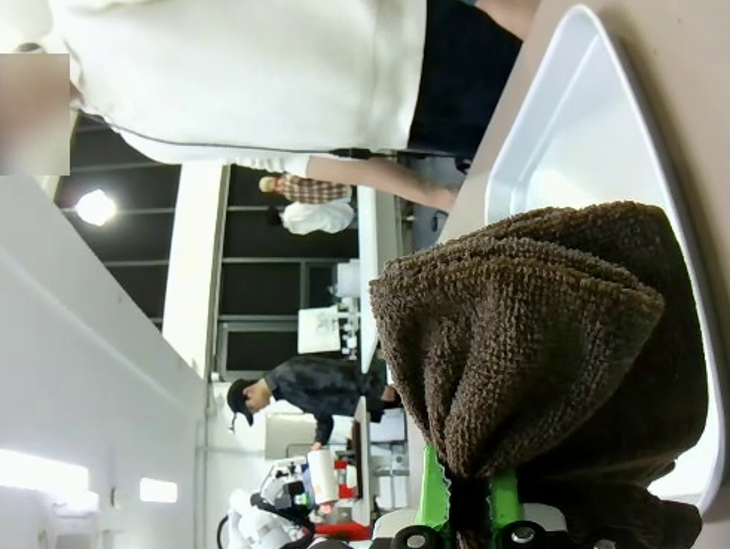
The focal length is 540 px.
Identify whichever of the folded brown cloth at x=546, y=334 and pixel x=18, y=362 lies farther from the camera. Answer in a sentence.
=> Of the folded brown cloth at x=546, y=334 and pixel x=18, y=362, the more distant from the viewpoint is pixel x=18, y=362.
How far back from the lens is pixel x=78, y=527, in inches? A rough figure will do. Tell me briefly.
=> The z-distance from the camera to pixel x=78, y=527 is 102 inches.
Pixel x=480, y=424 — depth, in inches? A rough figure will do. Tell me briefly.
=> Pixel x=480, y=424 lies at roughly 4 inches from the camera.
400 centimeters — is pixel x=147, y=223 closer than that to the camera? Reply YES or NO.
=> NO
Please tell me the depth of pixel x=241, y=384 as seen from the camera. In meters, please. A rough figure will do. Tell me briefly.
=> The distance between the lens and pixel x=241, y=384 is 2.87 meters.
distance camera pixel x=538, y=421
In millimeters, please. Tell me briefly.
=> Along the camera's viewing axis, pixel x=538, y=421 is 110 millimeters out.
